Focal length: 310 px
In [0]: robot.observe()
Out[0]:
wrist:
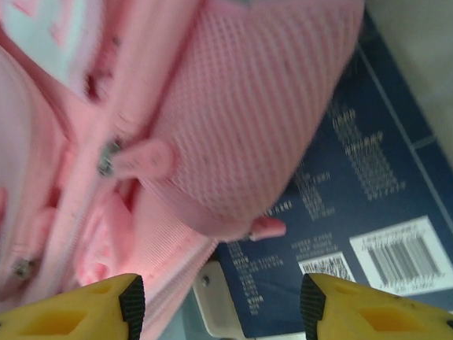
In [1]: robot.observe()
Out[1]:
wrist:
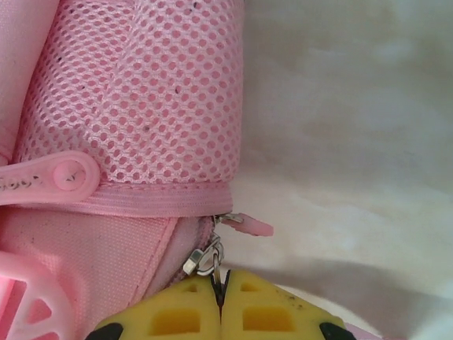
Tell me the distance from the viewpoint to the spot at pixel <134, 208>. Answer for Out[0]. Roughly 136 millimeters from the viewpoint.
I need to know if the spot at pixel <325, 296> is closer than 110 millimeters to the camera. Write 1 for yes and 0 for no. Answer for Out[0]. 1
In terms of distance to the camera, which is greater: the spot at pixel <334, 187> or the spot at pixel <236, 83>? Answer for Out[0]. I think the spot at pixel <334, 187>.
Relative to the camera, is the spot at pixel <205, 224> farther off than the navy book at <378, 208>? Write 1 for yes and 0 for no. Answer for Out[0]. 0
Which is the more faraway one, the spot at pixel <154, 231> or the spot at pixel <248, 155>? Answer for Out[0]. That would be the spot at pixel <154, 231>.
